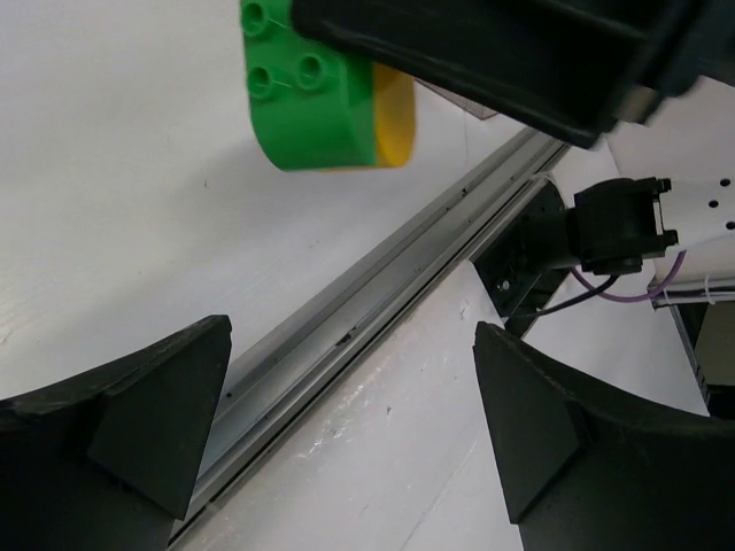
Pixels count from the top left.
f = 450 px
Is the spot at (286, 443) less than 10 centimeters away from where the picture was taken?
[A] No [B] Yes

A

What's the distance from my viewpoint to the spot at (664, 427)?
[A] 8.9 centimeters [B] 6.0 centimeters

B

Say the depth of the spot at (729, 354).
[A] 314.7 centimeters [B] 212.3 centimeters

A

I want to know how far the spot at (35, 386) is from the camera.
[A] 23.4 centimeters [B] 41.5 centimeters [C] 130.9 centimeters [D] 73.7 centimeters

A

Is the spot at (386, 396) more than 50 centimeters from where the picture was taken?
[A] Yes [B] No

B

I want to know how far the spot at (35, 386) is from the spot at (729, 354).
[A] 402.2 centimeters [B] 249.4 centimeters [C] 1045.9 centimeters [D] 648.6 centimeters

A

